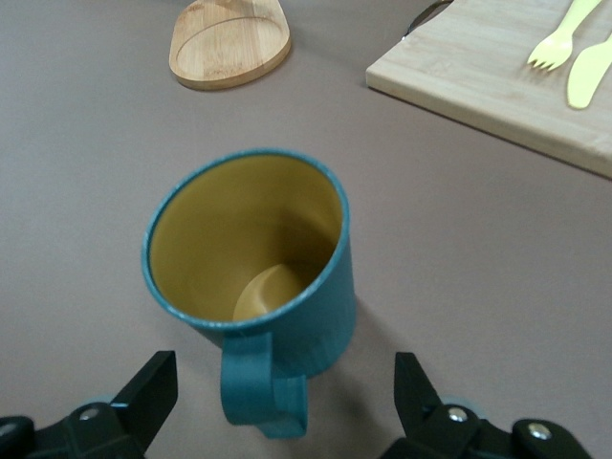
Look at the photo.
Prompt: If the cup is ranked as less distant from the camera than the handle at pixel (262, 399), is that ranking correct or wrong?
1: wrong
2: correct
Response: 1: wrong

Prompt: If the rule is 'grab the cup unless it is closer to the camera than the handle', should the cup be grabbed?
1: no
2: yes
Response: 2: yes

